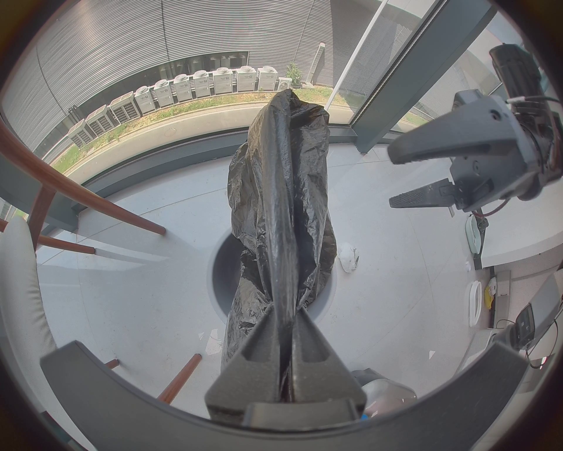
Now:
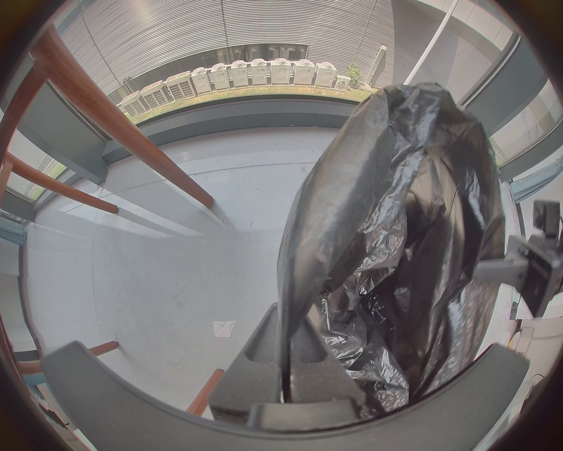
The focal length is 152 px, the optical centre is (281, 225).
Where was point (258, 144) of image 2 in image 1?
[191, 179]
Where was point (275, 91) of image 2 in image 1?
[198, 132]
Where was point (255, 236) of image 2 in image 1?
[199, 249]
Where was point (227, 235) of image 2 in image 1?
[180, 252]
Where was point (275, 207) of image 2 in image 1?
[209, 225]
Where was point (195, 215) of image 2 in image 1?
[155, 243]
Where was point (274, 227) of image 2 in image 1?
[210, 240]
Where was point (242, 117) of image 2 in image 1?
[175, 160]
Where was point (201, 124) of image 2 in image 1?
[146, 171]
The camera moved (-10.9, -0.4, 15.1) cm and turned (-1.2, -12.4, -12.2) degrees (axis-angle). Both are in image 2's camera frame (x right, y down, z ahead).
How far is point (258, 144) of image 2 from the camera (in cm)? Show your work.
Match in image 1: (191, 179)
Lens distortion: too large to triangulate
Estimated depth ≈ 39.5 cm
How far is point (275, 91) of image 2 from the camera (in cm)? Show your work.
Match in image 1: (198, 132)
Lens distortion: too large to triangulate
Estimated depth ≈ 38.1 cm
